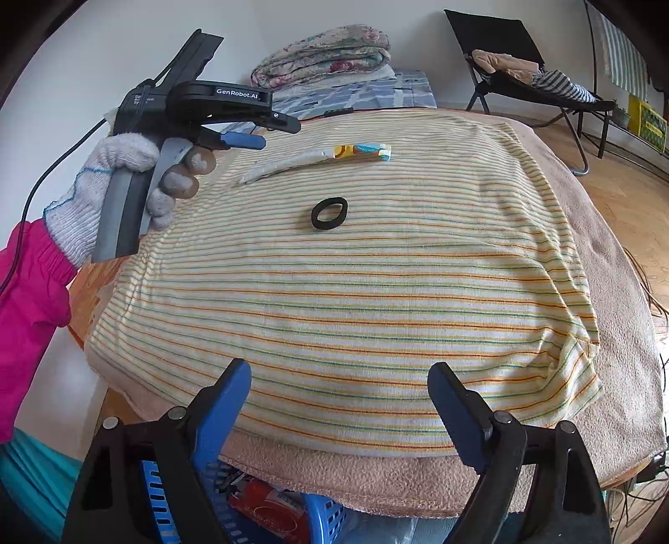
- Please estimate how far the surface at [510, 352] lies from the surface at [339, 345].
- about 106 millimeters
- Judging by depth only, is the surface at [410, 453] nearer to the viewer than the surface at [339, 345]? Answer yes or no.
- yes
- Along the viewing direction, how far away is the surface at [325, 244]?
- about 210 millimeters
